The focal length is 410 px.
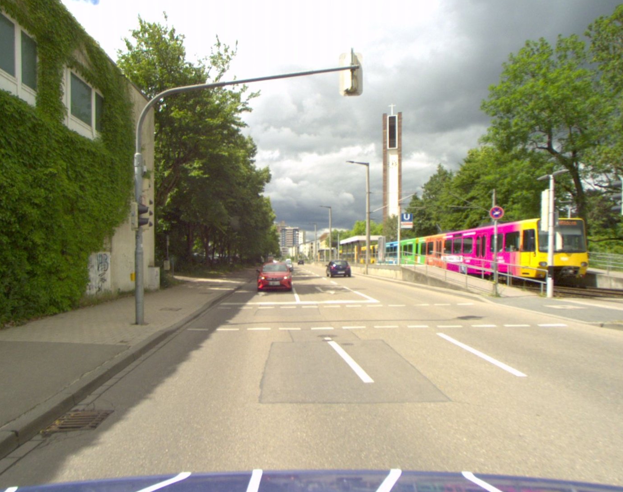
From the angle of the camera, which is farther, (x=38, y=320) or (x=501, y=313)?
(x=501, y=313)

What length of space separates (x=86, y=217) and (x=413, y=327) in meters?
9.66

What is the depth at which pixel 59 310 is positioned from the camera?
967 cm

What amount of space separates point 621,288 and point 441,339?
56.5 feet

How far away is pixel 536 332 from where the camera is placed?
30.7ft

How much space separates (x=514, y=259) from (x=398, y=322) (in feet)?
51.7

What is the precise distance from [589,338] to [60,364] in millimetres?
9848

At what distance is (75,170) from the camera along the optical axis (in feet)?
36.3

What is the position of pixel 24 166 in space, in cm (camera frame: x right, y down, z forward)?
(-678, -185, 887)

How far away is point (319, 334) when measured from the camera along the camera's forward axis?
916 cm

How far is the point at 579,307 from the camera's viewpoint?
1320 centimetres

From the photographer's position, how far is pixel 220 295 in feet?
57.2

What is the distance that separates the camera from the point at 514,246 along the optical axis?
23.8 metres

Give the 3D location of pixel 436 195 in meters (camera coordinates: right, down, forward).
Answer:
(15.36, -6.27, 55.41)

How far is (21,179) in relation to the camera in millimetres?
8783

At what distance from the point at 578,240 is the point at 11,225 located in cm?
2518

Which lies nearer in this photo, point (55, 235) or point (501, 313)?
point (55, 235)

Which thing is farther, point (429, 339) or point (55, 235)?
point (55, 235)

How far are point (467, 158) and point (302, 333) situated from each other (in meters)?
42.2

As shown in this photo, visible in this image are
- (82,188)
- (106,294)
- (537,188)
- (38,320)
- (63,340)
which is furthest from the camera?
(537,188)

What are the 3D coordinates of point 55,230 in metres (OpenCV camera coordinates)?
(-6.40, -0.40, 9.45)

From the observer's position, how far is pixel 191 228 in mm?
32206

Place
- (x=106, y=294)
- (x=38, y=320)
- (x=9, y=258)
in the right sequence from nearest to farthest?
1. (x=9, y=258)
2. (x=38, y=320)
3. (x=106, y=294)
